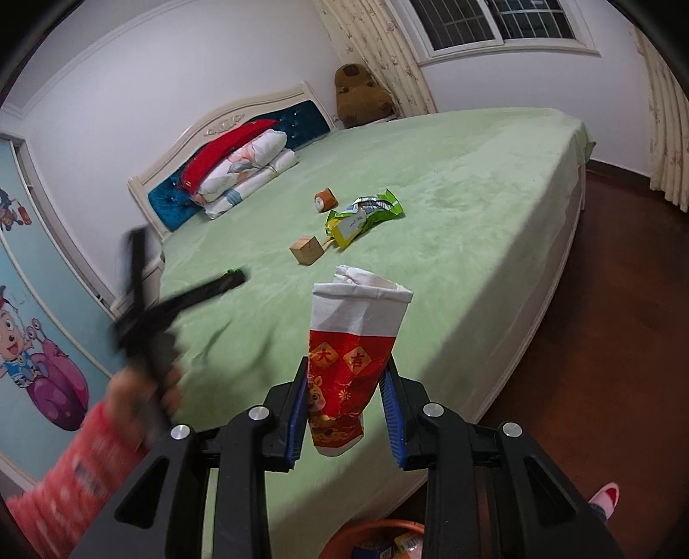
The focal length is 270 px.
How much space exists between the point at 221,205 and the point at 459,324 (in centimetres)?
146.9

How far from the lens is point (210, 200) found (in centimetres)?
129.0

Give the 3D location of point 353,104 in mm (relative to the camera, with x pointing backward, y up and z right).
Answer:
(-1905, 1726, 53)

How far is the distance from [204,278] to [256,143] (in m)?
1.134

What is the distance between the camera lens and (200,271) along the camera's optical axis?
2.153 ft

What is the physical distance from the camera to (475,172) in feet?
1.382

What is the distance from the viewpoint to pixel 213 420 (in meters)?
0.245

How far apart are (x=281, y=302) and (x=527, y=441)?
12.98 inches

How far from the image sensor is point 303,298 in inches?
13.30

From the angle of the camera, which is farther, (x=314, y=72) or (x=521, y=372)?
(x=314, y=72)

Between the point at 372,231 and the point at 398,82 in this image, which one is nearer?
the point at 372,231

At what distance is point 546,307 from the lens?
0.614m

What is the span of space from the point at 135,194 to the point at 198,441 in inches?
84.53

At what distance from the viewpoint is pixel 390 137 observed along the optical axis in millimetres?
1004

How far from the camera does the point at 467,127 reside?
2.422 ft

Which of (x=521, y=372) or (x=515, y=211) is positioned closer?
(x=515, y=211)

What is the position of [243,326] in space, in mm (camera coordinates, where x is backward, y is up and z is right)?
(-349, -40, -145)

